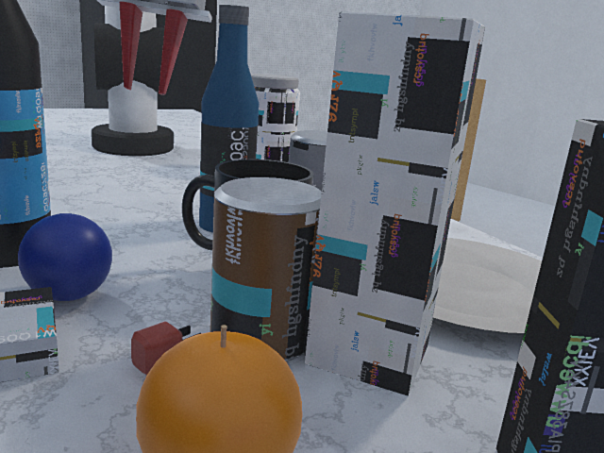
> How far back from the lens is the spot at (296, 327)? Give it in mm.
351 mm
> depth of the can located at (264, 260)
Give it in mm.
327 mm
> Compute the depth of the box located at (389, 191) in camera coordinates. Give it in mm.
307 mm
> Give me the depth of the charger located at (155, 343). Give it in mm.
327 mm
